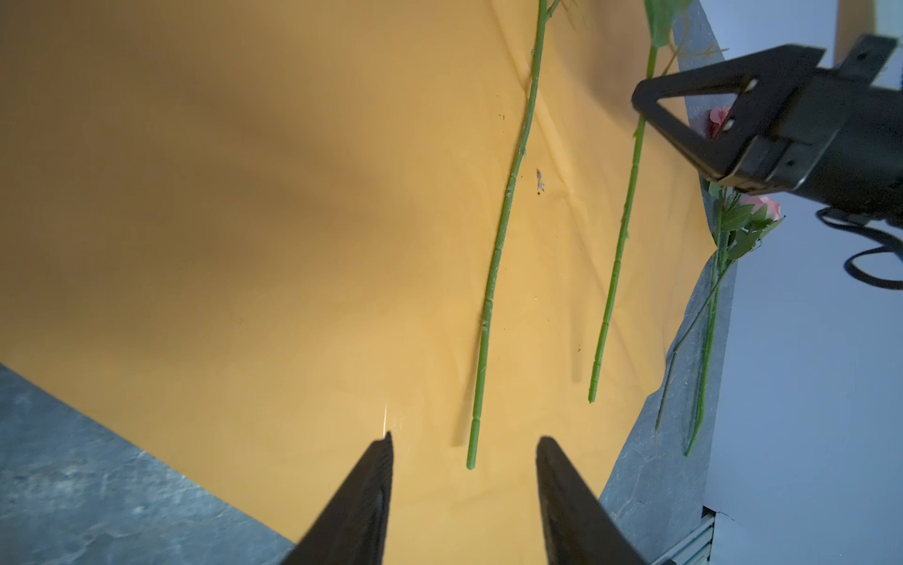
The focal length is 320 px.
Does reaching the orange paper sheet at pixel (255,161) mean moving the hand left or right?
Going by the photo, left.
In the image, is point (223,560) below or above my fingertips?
Point (223,560) appears below the fingertips in the image.
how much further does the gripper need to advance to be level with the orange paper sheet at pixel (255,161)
8.7 centimeters ahead.
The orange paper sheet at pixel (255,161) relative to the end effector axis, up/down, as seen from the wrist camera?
Go 6.8 centimeters up.
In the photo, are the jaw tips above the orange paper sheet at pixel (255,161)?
No.
